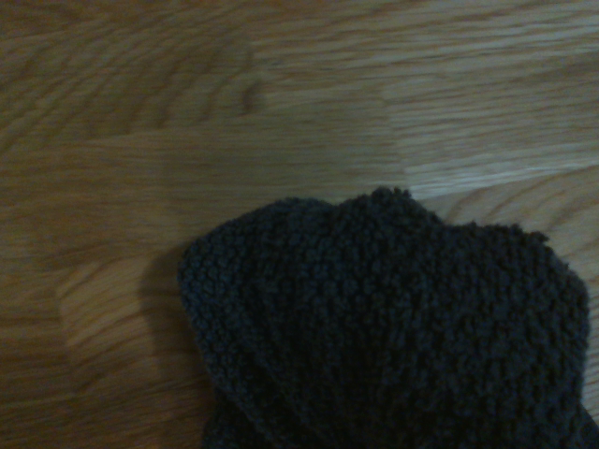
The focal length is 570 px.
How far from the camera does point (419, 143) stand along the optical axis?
23.3 centimetres

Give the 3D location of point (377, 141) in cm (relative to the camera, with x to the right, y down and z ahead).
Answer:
(3.1, -3.2, 23.2)

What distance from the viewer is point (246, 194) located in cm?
22.5

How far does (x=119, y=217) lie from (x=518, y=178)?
6.29 inches

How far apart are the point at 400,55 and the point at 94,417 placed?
185 millimetres

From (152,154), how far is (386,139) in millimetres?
94

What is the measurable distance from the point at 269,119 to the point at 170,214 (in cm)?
5.5

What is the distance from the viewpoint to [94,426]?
207 mm

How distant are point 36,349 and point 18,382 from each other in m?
0.013

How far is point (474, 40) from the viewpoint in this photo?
24.2cm

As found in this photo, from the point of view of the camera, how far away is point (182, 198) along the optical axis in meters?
0.224

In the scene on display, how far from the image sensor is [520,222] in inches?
9.00

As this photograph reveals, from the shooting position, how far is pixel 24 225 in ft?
0.717

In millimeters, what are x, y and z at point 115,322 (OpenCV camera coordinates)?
(-69, 39, 214)

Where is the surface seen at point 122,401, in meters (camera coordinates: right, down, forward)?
(-0.065, 0.067, 0.209)

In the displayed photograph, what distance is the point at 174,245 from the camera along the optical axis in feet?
0.722

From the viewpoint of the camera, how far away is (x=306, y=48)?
23.8cm
